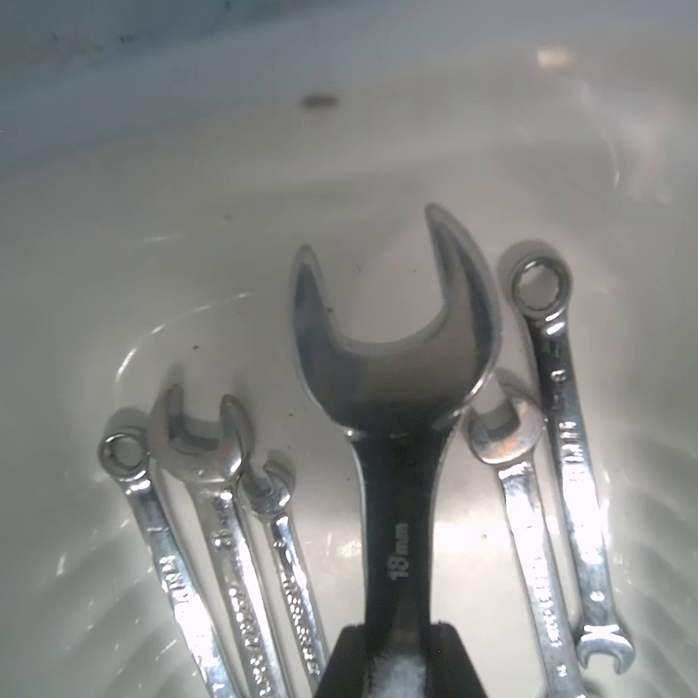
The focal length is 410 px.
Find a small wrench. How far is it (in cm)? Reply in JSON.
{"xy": [601, 632], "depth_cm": 12.9}
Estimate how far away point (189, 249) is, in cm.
9.8
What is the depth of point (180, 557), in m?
0.122
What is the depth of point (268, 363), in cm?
10.6
